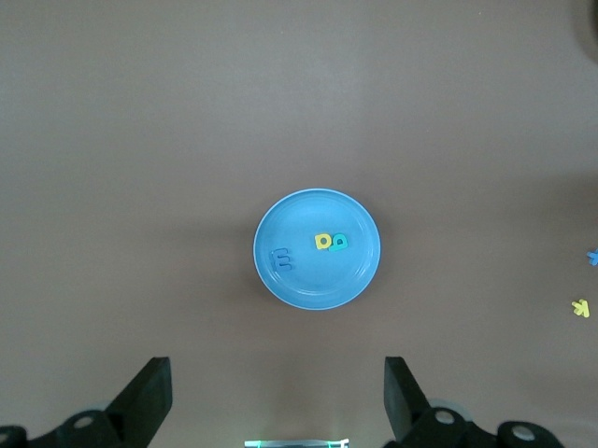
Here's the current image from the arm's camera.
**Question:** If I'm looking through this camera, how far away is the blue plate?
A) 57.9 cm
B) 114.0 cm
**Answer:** A) 57.9 cm

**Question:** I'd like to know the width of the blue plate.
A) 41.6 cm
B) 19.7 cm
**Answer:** B) 19.7 cm

